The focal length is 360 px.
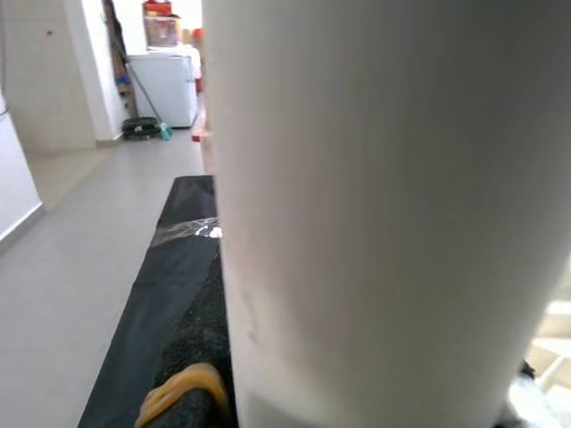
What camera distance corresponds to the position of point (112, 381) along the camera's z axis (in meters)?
0.34

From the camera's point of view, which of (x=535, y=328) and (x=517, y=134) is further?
(x=535, y=328)

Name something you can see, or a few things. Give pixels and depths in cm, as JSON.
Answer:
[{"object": "leg", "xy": [375, 215], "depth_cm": 4.8}]

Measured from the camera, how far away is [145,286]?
1.511 feet

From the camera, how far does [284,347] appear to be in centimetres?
5.9

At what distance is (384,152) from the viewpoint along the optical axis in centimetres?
4.5

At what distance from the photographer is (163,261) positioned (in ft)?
1.67

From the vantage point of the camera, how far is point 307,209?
0.163 feet

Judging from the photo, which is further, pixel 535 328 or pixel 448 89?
pixel 535 328

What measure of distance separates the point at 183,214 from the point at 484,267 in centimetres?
62.3

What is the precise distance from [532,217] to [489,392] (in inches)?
1.31

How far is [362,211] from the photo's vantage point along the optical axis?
0.157 ft

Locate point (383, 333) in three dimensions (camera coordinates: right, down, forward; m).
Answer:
(0.014, 0.018, 0.054)

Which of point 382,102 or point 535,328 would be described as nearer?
point 382,102

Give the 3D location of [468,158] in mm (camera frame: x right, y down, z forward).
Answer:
(22, -7, 44)

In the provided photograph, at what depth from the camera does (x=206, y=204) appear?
0.67m
